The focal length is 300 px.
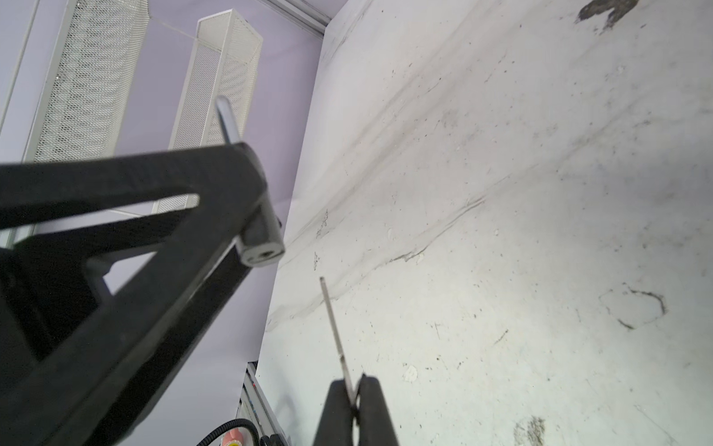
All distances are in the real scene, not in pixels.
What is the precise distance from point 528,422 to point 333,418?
0.16m

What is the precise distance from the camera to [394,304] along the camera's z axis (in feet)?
0.97

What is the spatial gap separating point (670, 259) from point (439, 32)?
0.922 ft

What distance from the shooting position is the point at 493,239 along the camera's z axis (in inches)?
8.70

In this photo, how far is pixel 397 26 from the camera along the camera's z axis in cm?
40.1

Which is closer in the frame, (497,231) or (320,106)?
(497,231)

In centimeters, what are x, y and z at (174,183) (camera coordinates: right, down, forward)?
(-4.3, -0.9, 7.0)

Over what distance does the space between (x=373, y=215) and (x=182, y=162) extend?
0.29m

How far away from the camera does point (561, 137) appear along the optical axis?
0.20 meters

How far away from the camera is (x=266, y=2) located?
0.63m

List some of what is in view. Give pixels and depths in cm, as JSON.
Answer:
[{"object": "keyway", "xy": [262, 251], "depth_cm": 8.3}]

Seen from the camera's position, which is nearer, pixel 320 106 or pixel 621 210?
pixel 621 210

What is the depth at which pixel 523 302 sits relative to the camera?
0.19 m

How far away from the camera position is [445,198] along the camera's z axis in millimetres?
269

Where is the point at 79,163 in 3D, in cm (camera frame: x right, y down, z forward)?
(-6.2, -1.2, 6.6)

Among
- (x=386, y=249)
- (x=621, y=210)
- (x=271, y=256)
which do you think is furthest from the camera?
(x=386, y=249)

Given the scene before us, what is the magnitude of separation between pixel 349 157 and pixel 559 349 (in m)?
0.33

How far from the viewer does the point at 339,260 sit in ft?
1.32
